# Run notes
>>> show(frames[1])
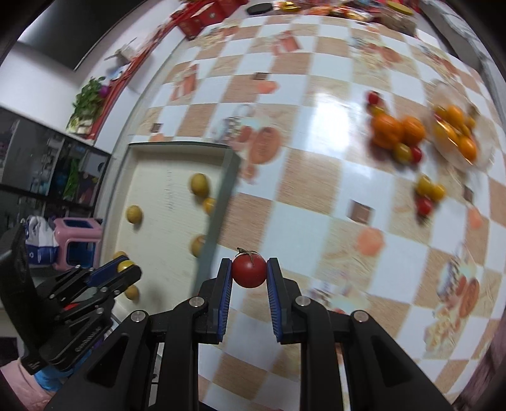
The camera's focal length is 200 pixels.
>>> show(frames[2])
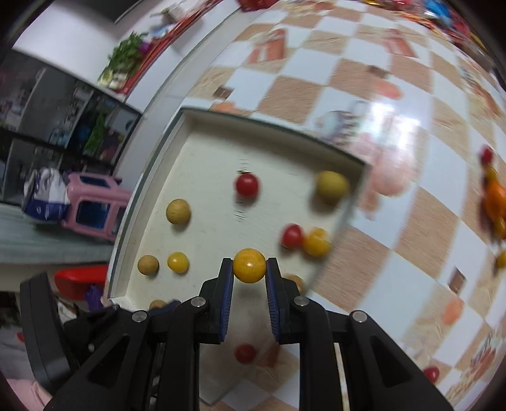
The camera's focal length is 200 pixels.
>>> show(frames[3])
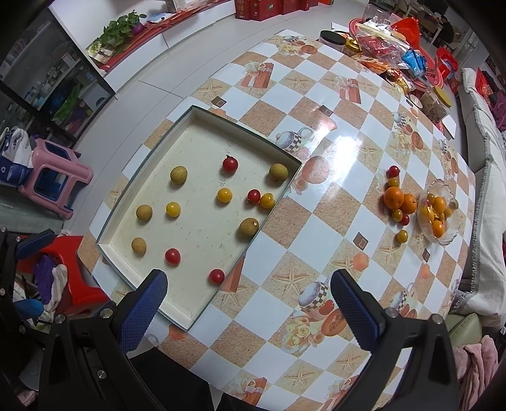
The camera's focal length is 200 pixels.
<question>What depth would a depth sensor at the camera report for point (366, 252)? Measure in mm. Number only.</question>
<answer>266</answer>
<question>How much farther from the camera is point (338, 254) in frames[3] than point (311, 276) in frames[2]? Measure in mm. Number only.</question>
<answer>115</answer>
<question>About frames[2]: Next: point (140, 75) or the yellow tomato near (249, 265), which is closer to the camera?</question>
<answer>yellow tomato near (249, 265)</answer>
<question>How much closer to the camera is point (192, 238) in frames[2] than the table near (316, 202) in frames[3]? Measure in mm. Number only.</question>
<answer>82</answer>
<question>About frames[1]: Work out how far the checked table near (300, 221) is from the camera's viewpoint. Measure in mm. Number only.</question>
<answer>198</answer>
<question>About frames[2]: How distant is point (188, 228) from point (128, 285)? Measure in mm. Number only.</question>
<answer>154</answer>
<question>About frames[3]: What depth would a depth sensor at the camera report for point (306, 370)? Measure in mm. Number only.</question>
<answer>236</answer>
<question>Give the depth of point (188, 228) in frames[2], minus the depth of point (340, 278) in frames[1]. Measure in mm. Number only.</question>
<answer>30</answer>
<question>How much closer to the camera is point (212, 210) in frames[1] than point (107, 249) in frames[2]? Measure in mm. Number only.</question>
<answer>895</answer>
